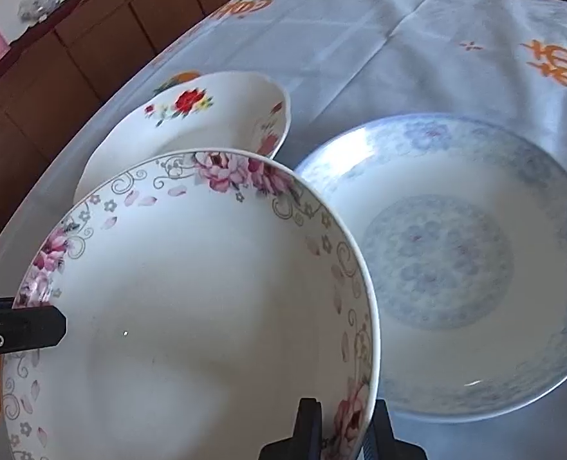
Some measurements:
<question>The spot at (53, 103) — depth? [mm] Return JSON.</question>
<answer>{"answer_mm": 1594}</answer>
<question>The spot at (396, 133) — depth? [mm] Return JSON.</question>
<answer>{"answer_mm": 226}</answer>
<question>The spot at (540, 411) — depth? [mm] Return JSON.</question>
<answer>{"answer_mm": 140}</answer>
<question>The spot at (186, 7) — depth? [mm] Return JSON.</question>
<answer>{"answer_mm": 1993}</answer>
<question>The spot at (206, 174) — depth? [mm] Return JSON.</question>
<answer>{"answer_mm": 174}</answer>
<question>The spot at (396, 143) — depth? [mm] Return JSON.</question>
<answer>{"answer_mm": 228}</answer>
